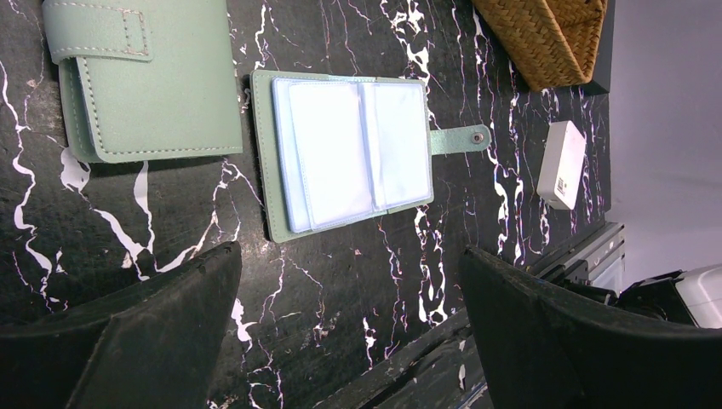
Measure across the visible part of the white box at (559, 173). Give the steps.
True span ≈ 11.5 cm
Edges: (553, 207), (571, 121)
Apparent span = √((571 − 553)² + (207 − 121)²) = 88 px
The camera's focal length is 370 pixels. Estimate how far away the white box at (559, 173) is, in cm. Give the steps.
Distance = focal length × true span ÷ apparent span = 370 × 11.5 ÷ 88 = 48.4 cm
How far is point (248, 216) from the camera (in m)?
0.221
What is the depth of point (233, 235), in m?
0.216
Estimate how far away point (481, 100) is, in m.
0.376
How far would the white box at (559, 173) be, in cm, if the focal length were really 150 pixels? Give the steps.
Distance = focal length × true span ÷ apparent span = 150 × 11.5 ÷ 88 = 19.6 cm
